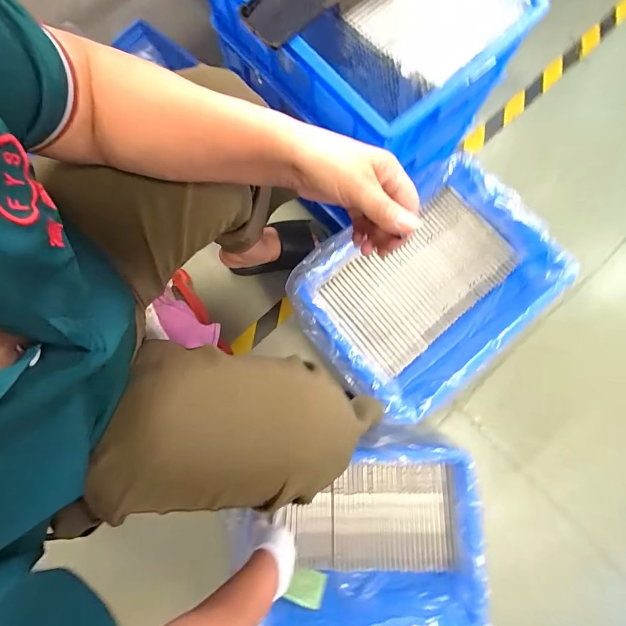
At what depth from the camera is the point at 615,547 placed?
2.417 ft

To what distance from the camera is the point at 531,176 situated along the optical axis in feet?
2.76

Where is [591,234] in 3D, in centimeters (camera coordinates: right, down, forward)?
(66.4, -18.7, 80.8)

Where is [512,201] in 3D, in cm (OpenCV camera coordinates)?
(36.9, -20.6, 62.6)

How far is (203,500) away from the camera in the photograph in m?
0.31

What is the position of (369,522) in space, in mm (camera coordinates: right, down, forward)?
(113, 418, 677)

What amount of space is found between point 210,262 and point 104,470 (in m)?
0.56

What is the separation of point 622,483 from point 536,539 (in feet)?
1.04

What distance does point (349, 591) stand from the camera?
0.66 meters

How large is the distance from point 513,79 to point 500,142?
159mm

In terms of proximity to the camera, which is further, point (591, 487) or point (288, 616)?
point (591, 487)

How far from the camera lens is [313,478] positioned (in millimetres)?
290

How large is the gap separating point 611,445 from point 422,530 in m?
0.60

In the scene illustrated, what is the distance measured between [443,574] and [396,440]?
287mm

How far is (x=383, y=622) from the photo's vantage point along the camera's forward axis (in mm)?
592

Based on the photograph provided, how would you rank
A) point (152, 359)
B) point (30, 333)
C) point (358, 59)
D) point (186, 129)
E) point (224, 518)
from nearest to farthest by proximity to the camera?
1. point (30, 333)
2. point (186, 129)
3. point (152, 359)
4. point (358, 59)
5. point (224, 518)

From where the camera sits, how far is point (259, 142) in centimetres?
27.8

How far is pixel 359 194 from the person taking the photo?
27.0 cm

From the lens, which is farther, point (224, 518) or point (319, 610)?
point (224, 518)

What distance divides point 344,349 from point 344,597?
0.48 meters

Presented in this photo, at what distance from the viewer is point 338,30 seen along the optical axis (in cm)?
48.0

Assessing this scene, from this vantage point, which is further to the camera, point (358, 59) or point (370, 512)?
point (370, 512)

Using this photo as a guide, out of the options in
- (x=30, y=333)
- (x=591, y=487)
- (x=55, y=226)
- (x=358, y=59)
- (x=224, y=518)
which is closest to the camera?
(x=30, y=333)
